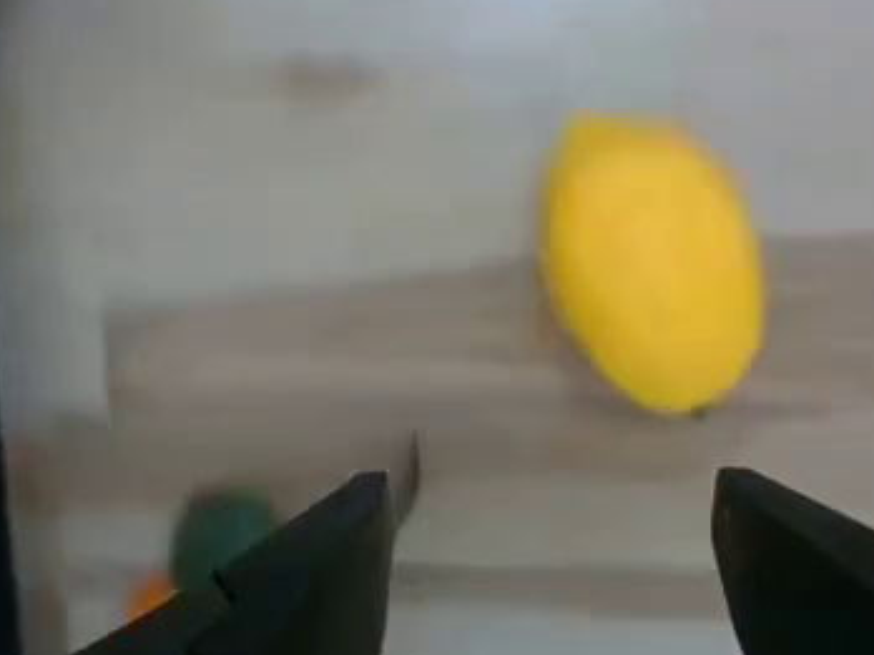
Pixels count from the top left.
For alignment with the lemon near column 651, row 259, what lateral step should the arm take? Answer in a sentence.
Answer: The off-center distance of the lemon near column 651, row 259 from the gripper centerline is 2.7 cm right.
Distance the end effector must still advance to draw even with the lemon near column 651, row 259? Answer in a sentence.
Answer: Along the tool axis, the lemon near column 651, row 259 sits beyond the tool tip by 7.6 cm.
